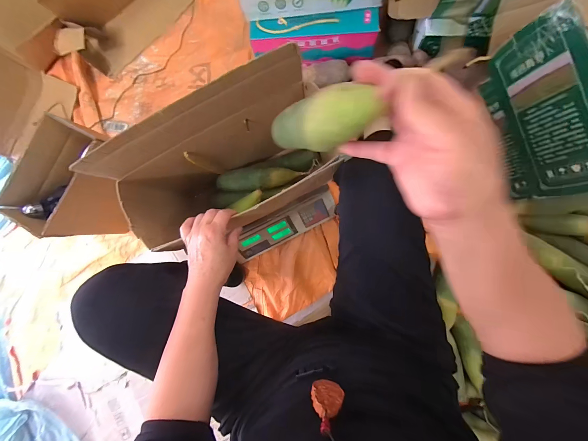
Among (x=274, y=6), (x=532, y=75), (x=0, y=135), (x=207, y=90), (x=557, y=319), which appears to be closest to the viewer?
(x=557, y=319)

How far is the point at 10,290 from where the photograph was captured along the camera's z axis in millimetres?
912

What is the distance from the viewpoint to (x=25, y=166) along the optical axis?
1.931ft

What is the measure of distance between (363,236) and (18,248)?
1.214m

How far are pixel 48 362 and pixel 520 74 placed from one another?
4.861 feet

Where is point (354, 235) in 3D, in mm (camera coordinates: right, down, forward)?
(96, 24, 396)

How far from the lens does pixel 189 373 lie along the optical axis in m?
0.316

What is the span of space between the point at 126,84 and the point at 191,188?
54.3cm

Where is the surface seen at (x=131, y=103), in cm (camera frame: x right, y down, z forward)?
(-56.4, -40.6, 86.4)

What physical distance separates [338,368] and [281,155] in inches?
18.58

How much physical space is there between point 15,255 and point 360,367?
1237 mm

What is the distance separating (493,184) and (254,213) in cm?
50.4

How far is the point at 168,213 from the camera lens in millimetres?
535

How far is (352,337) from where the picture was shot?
37.0 cm

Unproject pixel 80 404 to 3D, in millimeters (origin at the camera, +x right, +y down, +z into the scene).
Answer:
(-706, 607, 824)

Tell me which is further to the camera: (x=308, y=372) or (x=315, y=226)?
(x=315, y=226)

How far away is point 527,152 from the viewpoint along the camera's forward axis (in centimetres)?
43.7

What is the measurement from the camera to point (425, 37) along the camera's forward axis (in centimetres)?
63.2

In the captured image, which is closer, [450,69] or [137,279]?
[137,279]

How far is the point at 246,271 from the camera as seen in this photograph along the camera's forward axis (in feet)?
2.514

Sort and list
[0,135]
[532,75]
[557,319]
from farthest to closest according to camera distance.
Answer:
[0,135], [532,75], [557,319]

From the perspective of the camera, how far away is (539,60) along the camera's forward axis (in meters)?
0.377

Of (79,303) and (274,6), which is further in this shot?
(274,6)
